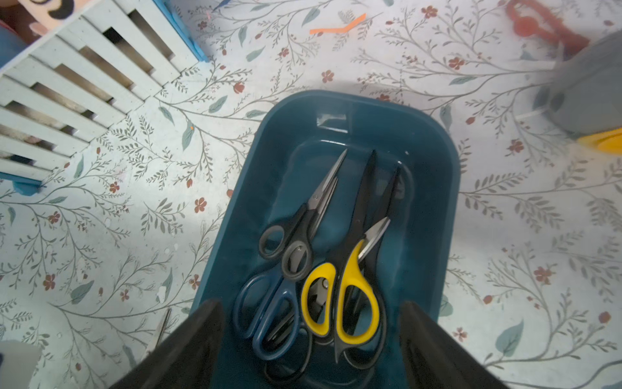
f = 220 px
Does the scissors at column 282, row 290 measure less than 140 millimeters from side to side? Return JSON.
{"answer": true}
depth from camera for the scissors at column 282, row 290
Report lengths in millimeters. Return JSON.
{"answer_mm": 207}
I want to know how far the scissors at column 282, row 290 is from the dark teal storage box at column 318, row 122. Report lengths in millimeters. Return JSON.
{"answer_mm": 162}
